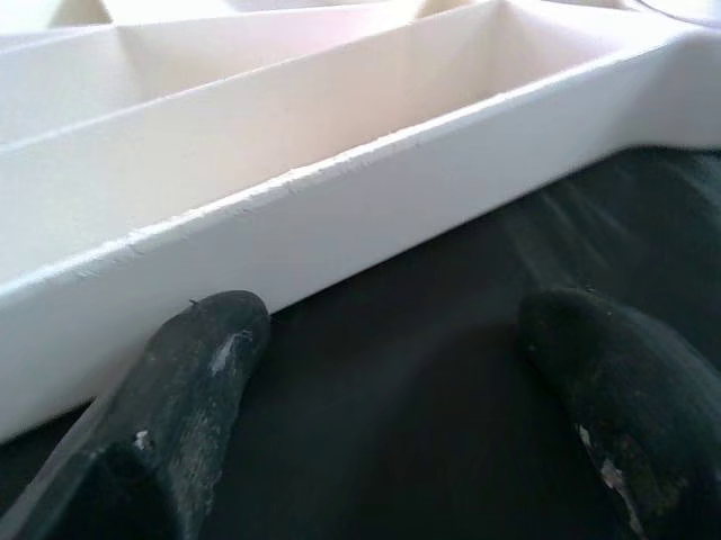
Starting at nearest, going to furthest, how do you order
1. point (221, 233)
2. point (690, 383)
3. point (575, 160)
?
point (690, 383) < point (221, 233) < point (575, 160)

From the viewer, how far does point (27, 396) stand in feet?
0.27

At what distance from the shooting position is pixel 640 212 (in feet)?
0.42

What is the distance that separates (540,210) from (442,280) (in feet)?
0.13

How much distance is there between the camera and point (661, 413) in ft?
0.20

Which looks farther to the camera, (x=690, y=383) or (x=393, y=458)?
(x=393, y=458)

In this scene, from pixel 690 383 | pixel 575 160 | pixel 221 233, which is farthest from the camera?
pixel 575 160

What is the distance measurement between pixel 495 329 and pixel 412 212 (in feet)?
0.11

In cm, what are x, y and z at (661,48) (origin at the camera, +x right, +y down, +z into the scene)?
(8.3, -5.9, 12.5)

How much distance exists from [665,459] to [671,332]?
0.02 meters

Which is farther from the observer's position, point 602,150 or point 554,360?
point 602,150

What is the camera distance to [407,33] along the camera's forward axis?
0.538ft

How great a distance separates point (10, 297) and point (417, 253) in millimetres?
87

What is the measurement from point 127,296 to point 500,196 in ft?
0.32

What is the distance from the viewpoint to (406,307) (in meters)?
0.11

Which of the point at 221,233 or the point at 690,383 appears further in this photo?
the point at 221,233

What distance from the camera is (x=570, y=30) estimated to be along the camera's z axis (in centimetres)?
15.0

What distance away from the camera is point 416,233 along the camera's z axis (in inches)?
4.64

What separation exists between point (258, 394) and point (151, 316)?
2.6 centimetres

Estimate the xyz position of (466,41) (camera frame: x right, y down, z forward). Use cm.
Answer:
(4.1, -8.7, 17.5)

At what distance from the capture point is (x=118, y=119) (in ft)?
0.42

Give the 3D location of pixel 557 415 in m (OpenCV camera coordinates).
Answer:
(0.037, 0.029, 0.085)

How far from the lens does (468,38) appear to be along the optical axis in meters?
0.17
